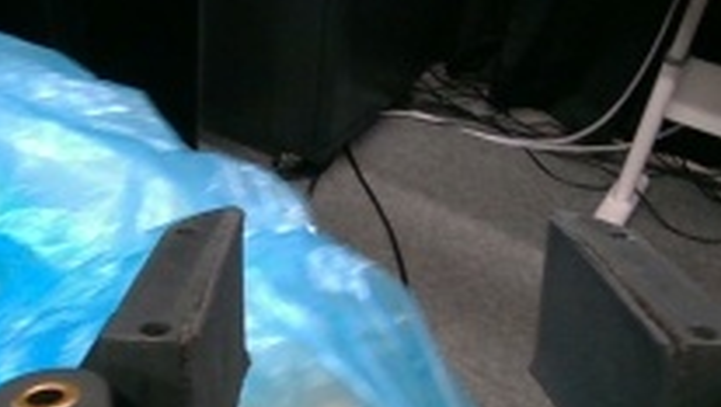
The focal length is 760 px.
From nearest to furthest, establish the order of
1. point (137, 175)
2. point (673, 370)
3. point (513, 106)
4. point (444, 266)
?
point (673, 370) → point (137, 175) → point (444, 266) → point (513, 106)

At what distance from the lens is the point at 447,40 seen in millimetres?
2168

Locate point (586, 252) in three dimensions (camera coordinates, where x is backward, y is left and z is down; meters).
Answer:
(-0.089, -0.026, 0.006)

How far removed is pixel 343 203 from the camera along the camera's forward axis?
173.5 cm

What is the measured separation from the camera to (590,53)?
1.974 meters

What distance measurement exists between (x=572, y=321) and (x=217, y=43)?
5.354 ft

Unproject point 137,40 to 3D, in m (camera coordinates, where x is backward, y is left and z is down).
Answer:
(-1.542, 0.459, -0.336)

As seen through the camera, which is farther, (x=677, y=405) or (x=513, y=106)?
(x=513, y=106)

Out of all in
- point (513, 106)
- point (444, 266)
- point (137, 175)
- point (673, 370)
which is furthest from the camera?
point (513, 106)

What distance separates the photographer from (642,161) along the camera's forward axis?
1.723 m

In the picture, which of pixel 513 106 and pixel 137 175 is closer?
pixel 137 175

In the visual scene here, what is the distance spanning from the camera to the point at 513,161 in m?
1.947

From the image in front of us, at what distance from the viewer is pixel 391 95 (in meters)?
1.992

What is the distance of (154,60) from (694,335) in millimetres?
1582

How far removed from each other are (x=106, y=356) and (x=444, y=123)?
2.023 m

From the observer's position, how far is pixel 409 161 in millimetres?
1902

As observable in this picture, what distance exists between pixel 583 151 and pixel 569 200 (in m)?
0.212

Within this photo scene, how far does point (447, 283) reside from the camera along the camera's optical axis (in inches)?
61.07

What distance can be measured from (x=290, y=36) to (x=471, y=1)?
709 millimetres

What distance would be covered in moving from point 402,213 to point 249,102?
16.95 inches

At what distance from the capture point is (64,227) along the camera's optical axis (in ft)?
0.682

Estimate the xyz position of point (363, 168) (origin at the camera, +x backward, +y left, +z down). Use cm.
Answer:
(-185.5, -0.6, -8.4)

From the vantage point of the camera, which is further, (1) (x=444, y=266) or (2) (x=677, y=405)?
(1) (x=444, y=266)
